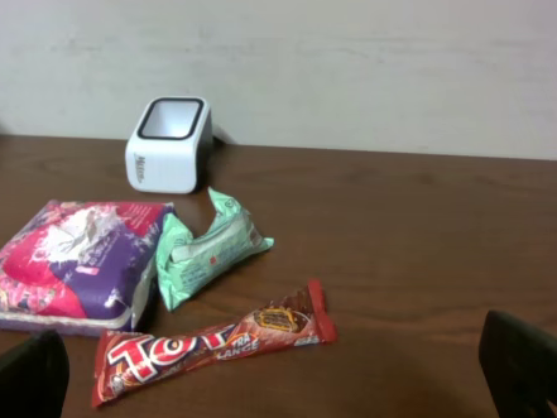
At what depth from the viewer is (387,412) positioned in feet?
0.840

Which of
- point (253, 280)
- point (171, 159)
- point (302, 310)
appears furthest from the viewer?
point (171, 159)

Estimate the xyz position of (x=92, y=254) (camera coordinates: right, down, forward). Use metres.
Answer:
(-0.139, 0.034, 0.300)

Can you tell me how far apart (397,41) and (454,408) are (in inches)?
16.54

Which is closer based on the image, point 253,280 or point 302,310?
point 302,310

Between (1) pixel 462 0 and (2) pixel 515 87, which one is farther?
(2) pixel 515 87

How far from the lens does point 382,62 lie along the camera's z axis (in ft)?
1.732

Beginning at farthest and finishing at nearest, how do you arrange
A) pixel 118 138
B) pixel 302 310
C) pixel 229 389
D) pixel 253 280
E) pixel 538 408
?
pixel 118 138, pixel 253 280, pixel 302 310, pixel 229 389, pixel 538 408

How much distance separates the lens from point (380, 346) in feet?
0.983

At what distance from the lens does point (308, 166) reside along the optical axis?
0.556m

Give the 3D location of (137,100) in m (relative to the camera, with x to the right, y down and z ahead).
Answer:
(-0.214, -0.164, 0.609)

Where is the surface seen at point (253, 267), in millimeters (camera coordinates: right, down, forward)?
(-24, 53, 376)

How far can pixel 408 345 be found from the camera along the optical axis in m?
0.300

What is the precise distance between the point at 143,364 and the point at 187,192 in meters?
0.259

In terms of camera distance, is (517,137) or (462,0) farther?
(517,137)

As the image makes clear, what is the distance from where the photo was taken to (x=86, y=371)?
0.281 m

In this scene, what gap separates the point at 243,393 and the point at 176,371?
4.8cm

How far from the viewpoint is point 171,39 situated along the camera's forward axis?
0.553m

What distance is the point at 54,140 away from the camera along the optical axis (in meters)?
0.650

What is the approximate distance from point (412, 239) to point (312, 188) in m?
0.141

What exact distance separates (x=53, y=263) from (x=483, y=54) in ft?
1.699

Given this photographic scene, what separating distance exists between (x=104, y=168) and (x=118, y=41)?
182 millimetres

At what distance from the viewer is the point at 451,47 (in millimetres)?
506
